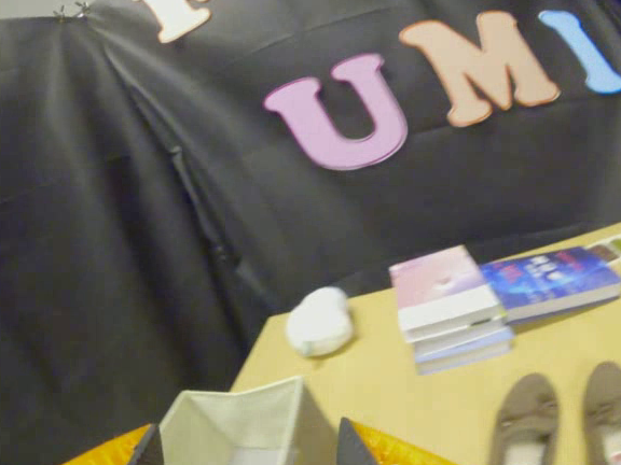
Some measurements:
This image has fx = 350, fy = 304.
From where the picture was taken, point (150,330) is about 667 millimeters away.
Point (155,81) lies at roughly 866 millimeters from the camera.
Of point (193,121) and point (240,384), the more remote from the camera is point (193,121).
